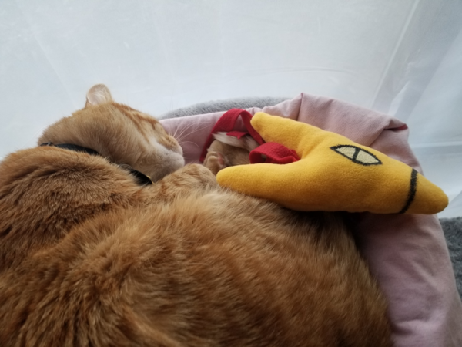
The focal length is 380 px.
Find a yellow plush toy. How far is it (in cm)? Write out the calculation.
Position in the image: (332, 175)
Edge pixels: (221, 170), (447, 200)
Apparent size = √((447 − 221)² + (200 − 170)²) = 228 px
Actual size ≈ 18.5 cm
Depth = focal length × actual size ÷ apparent size = 380 × 18.5 ÷ 228 = 30.8 cm
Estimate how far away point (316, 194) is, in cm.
30.4
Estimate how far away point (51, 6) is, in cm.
44.0
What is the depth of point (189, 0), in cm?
44.9
